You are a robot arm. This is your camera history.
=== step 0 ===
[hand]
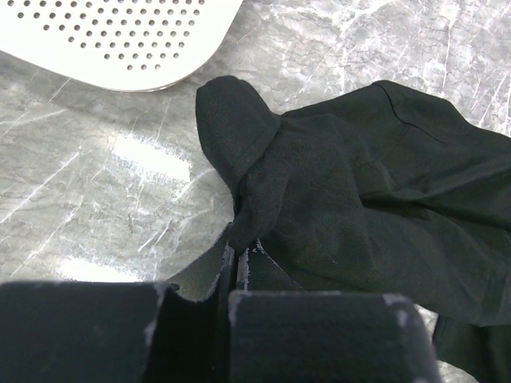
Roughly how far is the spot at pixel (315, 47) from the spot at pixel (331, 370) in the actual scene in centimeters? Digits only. 35
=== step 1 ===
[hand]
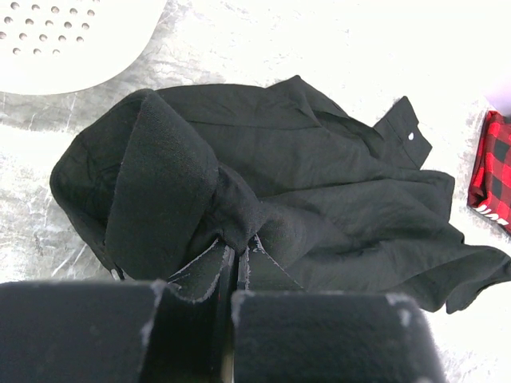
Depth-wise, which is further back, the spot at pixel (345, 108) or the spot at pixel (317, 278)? spot at pixel (345, 108)
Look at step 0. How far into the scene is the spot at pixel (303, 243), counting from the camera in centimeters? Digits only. 26
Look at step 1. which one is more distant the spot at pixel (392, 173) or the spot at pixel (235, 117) spot at pixel (392, 173)
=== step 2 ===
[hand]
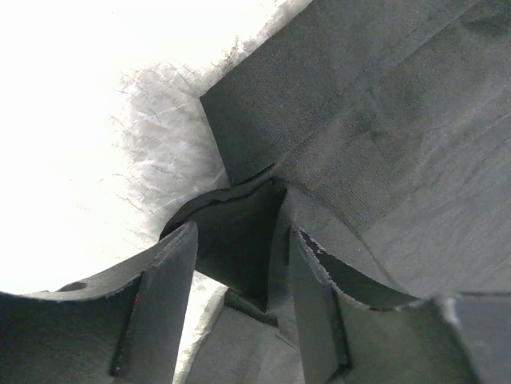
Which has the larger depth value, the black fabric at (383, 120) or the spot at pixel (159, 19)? black fabric at (383, 120)
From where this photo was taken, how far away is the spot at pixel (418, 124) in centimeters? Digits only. 18
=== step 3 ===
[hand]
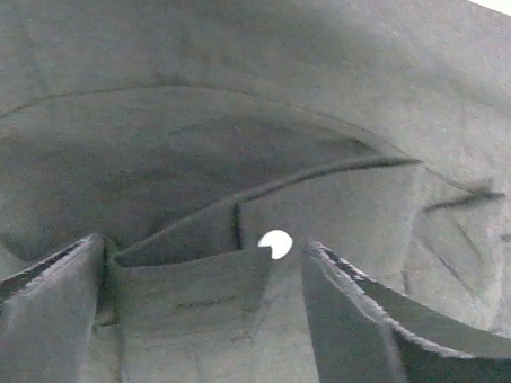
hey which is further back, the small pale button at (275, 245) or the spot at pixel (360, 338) small pale button at (275, 245)
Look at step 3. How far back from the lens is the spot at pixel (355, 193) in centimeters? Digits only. 18
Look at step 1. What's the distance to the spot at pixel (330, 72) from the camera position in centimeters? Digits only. 39
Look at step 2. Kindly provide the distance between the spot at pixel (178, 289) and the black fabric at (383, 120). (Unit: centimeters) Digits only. 14
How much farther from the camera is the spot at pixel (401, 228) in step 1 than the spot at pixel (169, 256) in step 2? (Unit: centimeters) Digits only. 33
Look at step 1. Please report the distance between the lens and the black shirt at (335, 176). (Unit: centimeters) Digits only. 38
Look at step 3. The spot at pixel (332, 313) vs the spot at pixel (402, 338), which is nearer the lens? spot at pixel (402, 338)
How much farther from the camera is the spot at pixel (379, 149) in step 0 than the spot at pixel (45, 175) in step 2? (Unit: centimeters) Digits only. 19
